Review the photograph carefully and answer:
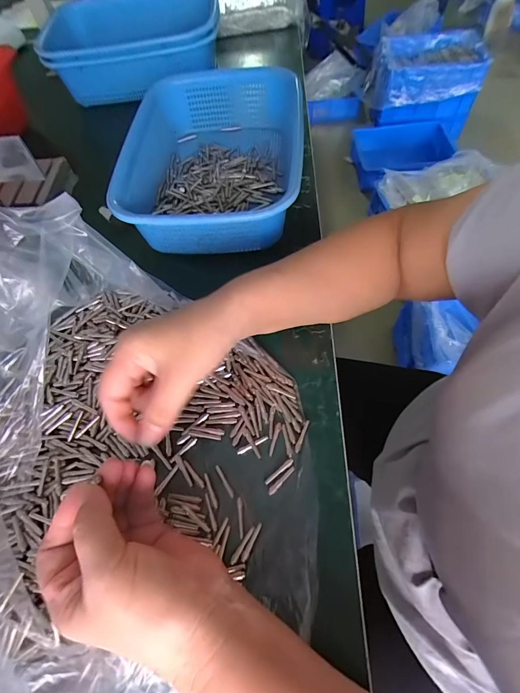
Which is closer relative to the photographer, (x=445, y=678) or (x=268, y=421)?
(x=268, y=421)

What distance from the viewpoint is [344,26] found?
5.258 feet

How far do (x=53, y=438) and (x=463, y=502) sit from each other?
1.098ft

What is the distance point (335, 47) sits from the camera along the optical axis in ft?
6.575

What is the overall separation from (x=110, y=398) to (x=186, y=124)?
467mm

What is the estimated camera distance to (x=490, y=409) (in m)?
0.221

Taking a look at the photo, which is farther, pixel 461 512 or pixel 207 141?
pixel 207 141

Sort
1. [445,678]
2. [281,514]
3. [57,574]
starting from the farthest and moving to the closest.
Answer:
1. [445,678]
2. [281,514]
3. [57,574]

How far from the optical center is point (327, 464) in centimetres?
29.1

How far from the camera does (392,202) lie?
1283mm

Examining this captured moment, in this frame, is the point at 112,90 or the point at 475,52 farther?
the point at 475,52

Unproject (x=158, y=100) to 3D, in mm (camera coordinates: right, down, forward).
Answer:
(-144, -349, 494)

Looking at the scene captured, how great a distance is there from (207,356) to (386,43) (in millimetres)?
2203

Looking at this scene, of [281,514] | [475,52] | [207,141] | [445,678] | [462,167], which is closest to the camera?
[281,514]

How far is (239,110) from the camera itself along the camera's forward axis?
1.673 ft

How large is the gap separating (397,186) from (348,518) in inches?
49.63

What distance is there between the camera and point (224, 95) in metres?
0.503

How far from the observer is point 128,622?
17.6cm

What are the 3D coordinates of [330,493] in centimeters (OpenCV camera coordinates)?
(5.7, 11.8, 27.9)

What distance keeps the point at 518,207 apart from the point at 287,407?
22.2 cm

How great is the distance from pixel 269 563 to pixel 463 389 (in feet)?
0.634

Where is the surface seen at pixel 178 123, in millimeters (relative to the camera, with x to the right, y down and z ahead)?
(-123, -336, 523)

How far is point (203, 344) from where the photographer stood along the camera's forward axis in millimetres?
250
